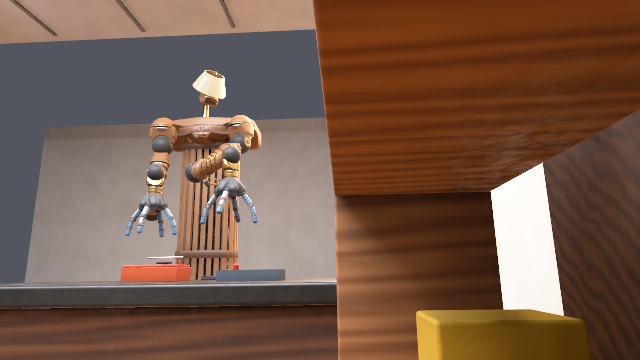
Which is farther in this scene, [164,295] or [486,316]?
[164,295]

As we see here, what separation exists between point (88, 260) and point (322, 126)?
13.160 ft

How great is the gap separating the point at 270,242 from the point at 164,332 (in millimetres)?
4908

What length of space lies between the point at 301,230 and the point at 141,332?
4.90 m

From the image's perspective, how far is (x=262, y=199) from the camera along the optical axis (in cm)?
612.3

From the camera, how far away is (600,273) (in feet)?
2.44

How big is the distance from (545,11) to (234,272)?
3.769 ft

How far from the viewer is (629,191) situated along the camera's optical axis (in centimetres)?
66.3

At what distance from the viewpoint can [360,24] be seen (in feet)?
0.92

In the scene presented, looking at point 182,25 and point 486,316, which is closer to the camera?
point 486,316

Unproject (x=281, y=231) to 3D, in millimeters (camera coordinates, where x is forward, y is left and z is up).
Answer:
(6003, 563, -753)

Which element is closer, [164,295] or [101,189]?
[164,295]

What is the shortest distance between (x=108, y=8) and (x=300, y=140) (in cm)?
339.2

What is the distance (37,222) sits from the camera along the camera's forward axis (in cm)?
624.0

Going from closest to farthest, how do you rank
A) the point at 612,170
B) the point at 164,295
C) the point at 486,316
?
1. the point at 486,316
2. the point at 612,170
3. the point at 164,295

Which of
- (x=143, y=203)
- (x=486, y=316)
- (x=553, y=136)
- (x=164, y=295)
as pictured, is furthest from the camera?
(x=143, y=203)

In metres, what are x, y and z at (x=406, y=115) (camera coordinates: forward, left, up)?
(0.446, -0.094, 0.070)

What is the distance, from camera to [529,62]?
336 millimetres

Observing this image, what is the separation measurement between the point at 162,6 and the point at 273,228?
11.462 feet

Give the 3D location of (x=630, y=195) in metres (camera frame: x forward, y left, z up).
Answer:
(0.661, -0.500, -0.025)

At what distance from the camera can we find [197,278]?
244.5 cm

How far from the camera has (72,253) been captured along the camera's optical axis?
6.11 meters

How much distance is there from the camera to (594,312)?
76.5 cm
